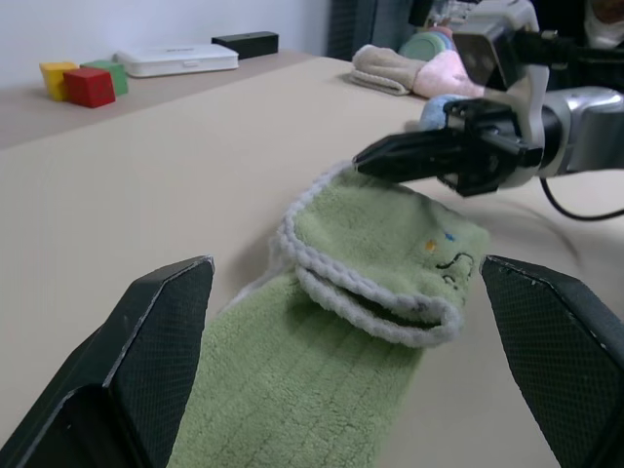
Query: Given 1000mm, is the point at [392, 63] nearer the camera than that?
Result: yes
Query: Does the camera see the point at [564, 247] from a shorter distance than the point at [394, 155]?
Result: no
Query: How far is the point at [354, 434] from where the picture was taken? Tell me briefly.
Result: In camera coordinates, the point at [354, 434] has a depth of 155mm.
